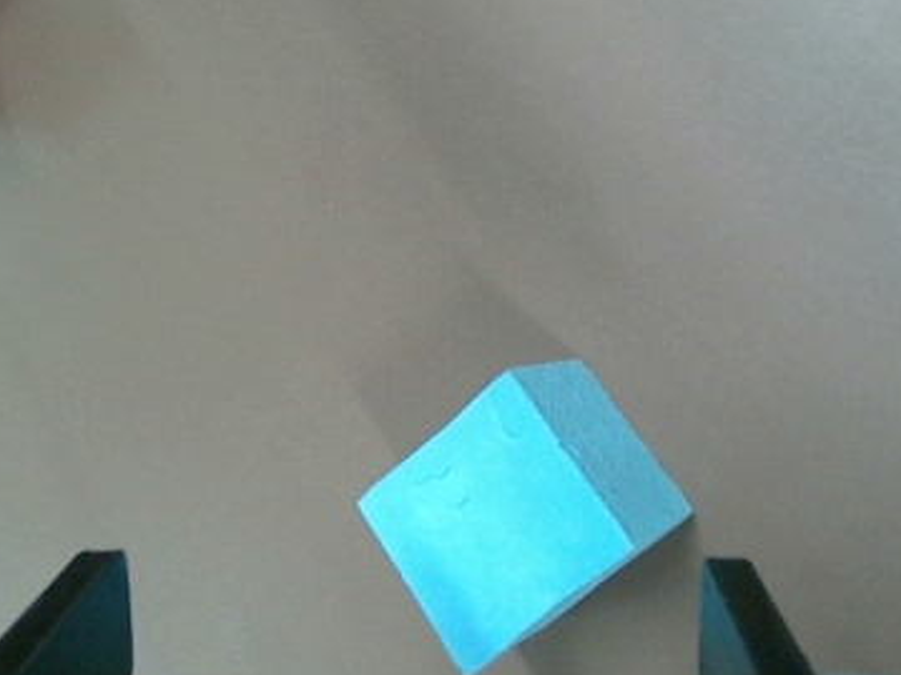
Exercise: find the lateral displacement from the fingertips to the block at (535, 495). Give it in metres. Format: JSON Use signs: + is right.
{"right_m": 0.024}
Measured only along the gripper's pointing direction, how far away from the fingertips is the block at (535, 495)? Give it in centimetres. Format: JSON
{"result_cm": 8.8}
